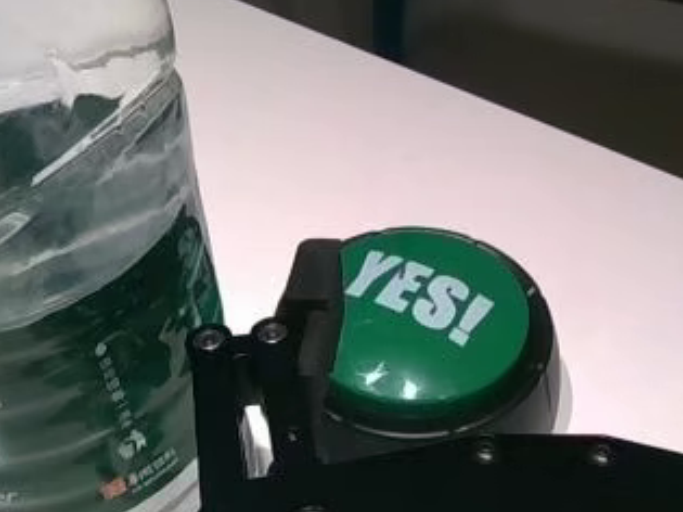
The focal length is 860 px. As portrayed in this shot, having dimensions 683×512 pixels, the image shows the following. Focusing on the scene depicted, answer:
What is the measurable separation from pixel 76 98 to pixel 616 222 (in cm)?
24.1

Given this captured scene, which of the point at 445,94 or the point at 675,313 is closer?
the point at 675,313

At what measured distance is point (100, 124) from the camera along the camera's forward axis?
0.126 m

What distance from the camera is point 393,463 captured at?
0.378 ft

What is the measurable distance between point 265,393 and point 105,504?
0.139 feet

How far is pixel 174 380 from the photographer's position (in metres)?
0.160

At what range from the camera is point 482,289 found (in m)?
0.254

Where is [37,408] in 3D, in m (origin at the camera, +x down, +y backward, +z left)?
(0.023, -0.143, 0.046)

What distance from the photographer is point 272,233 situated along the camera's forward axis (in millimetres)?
321

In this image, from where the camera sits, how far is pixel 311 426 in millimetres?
136

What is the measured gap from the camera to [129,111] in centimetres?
12.9

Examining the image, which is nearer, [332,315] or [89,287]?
[89,287]

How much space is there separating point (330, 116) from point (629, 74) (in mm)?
563

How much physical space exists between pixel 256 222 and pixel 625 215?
14.0 centimetres

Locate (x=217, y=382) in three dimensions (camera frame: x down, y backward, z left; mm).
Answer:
(19, -140, 19)

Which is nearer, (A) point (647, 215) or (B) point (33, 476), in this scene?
(B) point (33, 476)

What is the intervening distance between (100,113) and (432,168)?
233 millimetres

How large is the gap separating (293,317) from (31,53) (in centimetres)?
6.5

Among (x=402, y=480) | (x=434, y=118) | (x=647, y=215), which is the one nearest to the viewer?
(x=402, y=480)

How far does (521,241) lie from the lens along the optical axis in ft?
1.024

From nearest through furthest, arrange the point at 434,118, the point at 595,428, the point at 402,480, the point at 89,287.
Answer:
1. the point at 402,480
2. the point at 89,287
3. the point at 595,428
4. the point at 434,118

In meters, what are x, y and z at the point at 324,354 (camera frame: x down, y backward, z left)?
(0.017, -0.154, 0.003)

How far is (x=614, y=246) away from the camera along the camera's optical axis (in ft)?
1.011
